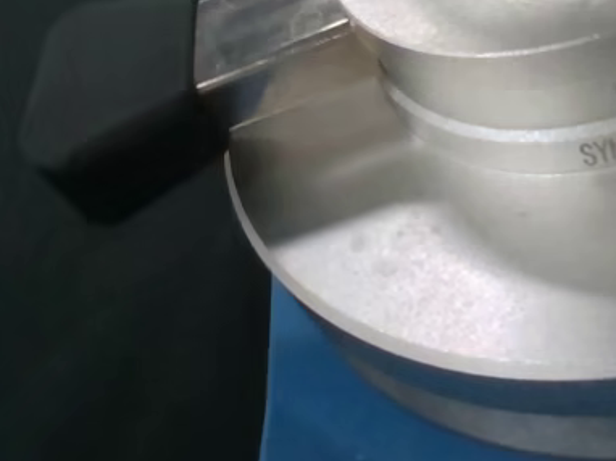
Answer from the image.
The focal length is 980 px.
Q1. the black grip, width
I need it in mm. Roughly is fine.
A1. 31 mm

Q2. How do the black grip and the metal block compare, which is closer to the camera?
A2. the metal block

